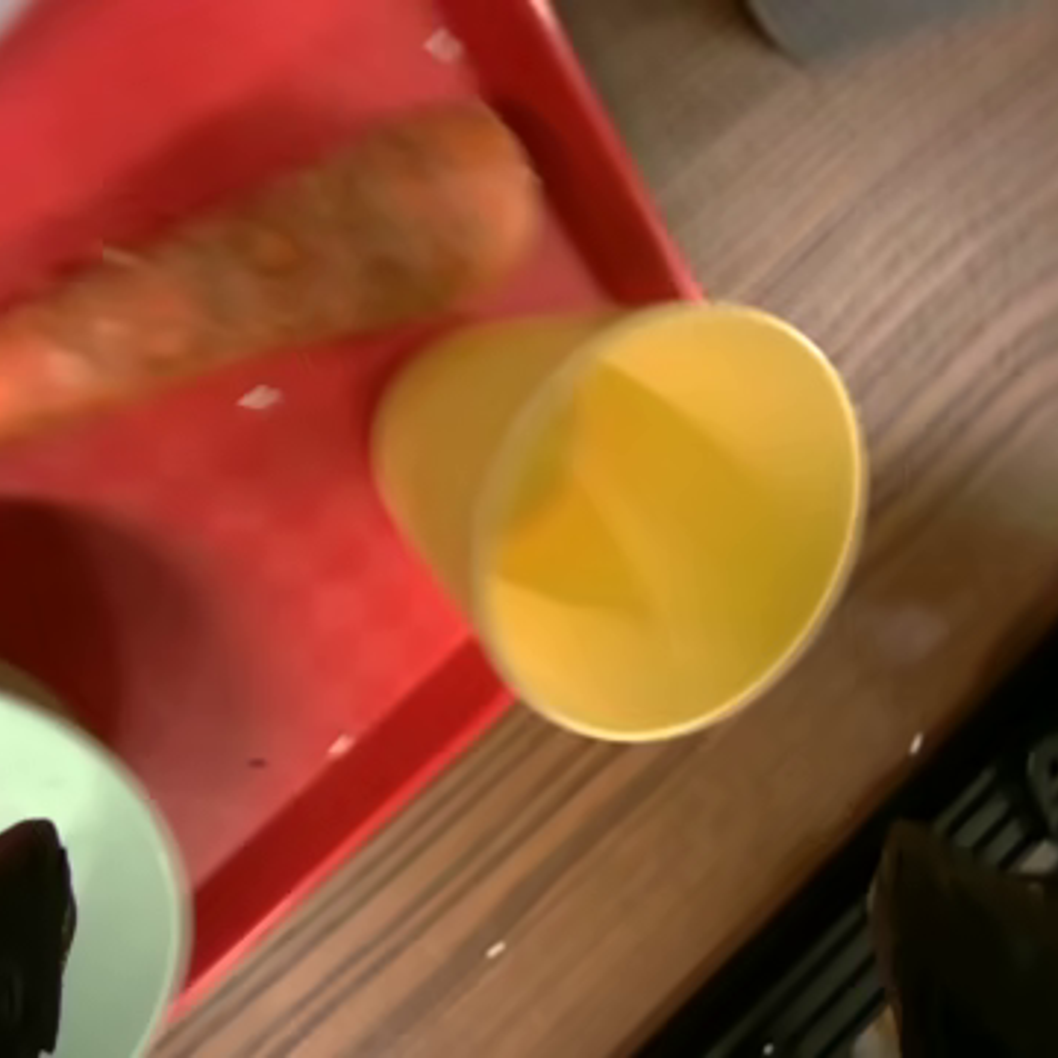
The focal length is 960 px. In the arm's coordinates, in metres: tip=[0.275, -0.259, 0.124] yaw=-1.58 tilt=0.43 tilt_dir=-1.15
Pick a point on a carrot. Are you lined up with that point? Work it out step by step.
Carrot: at (383, 233)
Spot straight below the gripper: (247, 524)
Offset right in the image ≈ 0.022 m
Offset up in the image ≈ 0.062 m
Image right, in the arm's axes = (cos(yaw), sin(yaw)) = (cos(-1.58), sin(-1.58)) = (-0.009, -1.000)
Image up, in the arm's axes = (-sin(yaw), cos(yaw)) = (1.000, -0.009)
Move = offset right · image right + offset up · image up = 0.022 · (-0.009, -1.000) + 0.062 · (1.000, -0.009) = (0.062, -0.023) m
Target = tip + move = (0.275, -0.259) + (0.062, -0.023) = (0.337, -0.282) m
Distance to move = √(0.062² + (-0.023)²) = 0.066 m
Lined up (within 0.02 m)? 0.066 ≥ 0.02, so no
